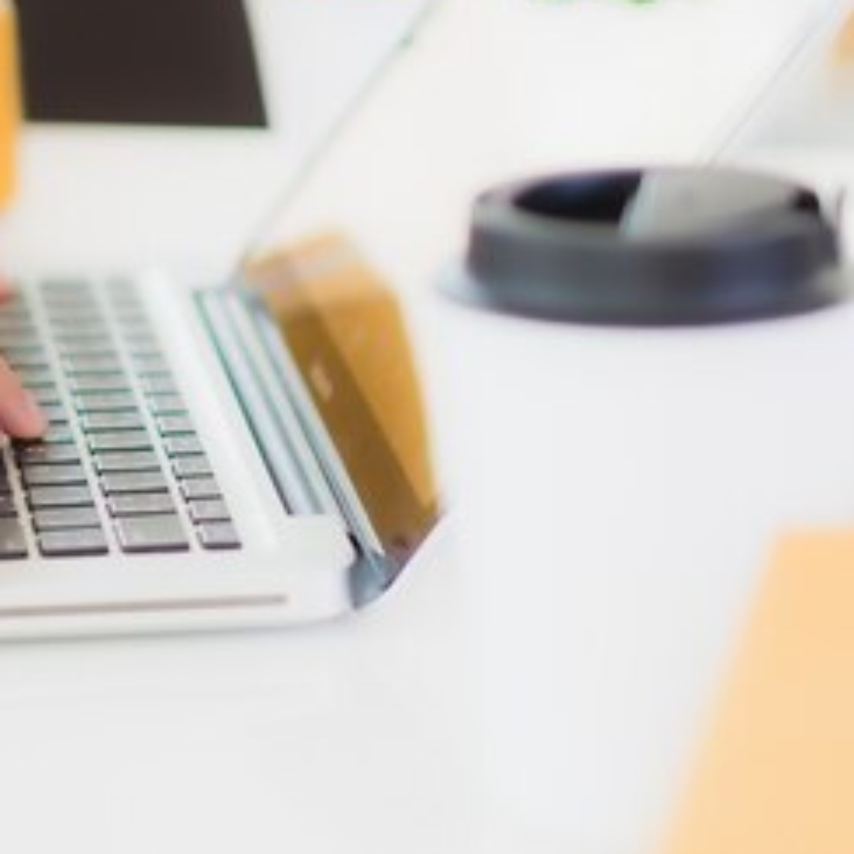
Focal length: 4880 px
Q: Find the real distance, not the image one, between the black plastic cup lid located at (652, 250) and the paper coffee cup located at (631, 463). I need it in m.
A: Looks like 0.051 m.
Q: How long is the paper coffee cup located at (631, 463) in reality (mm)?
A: Around 136 mm long.
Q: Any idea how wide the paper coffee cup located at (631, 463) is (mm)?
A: That'd be about 85 mm.
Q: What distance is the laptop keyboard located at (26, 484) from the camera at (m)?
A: I'd estimate 1.215 m.
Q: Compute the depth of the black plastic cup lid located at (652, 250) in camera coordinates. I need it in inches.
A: 37.8 in.
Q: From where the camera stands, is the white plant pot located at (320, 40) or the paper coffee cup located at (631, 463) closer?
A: The paper coffee cup is closer.
